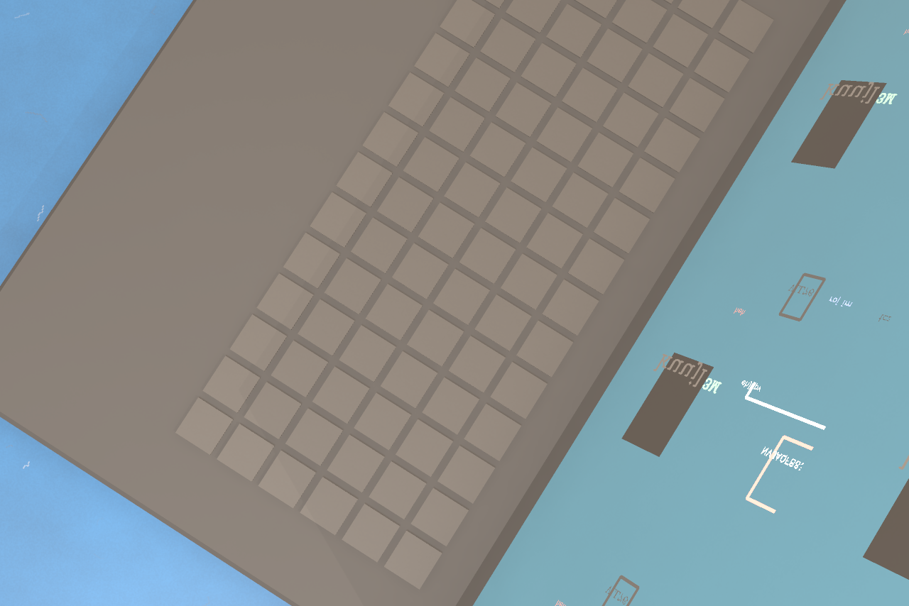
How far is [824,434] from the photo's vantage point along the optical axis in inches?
16.26

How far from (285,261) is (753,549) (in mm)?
213

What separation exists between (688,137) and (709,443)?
136 mm

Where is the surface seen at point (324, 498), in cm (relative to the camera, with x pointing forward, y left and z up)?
(50.8, 4.9, -7.5)

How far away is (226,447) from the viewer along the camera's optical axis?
511 millimetres

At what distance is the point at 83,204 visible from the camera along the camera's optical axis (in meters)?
0.52

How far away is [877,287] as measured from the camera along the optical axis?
429mm

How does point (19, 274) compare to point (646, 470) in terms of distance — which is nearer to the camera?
point (646, 470)

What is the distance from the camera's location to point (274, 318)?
1.694 ft

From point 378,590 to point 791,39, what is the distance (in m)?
0.27

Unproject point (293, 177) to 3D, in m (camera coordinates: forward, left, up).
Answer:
(0.524, 0.063, 0.049)

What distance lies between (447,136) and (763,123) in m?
0.12

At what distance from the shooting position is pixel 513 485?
509mm

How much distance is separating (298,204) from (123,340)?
86mm

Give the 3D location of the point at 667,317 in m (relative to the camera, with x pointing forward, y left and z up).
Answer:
(0.500, -0.080, -0.005)

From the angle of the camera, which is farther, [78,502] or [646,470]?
[78,502]

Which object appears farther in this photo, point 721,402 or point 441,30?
point 441,30

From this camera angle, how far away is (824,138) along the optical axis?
48.8 centimetres

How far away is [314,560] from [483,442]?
78 mm

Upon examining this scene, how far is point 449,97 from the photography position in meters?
0.53

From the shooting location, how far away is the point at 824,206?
0.47 meters
